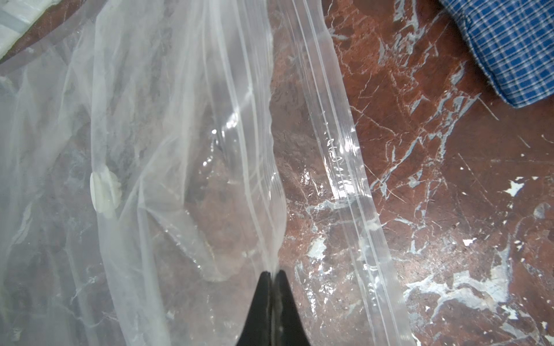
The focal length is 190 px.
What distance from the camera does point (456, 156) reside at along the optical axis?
0.152 metres

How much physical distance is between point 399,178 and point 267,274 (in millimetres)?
133

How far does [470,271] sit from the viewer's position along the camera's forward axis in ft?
0.501

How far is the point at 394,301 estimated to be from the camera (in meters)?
0.163

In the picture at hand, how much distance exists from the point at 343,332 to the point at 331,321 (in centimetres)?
1.4

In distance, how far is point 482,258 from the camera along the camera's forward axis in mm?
151

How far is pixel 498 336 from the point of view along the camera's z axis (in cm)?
15.1

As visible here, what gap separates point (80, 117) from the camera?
220 millimetres

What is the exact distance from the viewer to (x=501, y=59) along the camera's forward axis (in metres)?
0.134

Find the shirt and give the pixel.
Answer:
[516, 51]

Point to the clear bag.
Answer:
(180, 120)

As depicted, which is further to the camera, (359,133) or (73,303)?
(73,303)

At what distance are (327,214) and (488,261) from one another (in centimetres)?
12.5

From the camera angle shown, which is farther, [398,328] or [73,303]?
[73,303]

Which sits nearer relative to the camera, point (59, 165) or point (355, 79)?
point (355, 79)

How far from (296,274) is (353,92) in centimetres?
15.9

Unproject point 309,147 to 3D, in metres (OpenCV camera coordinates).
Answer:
(0.030, -0.020, 0.173)

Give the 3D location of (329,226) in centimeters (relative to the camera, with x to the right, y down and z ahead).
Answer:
(4.7, 4.6, 17.2)

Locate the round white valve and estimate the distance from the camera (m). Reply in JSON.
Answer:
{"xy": [104, 191], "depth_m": 0.217}

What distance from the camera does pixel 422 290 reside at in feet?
0.523
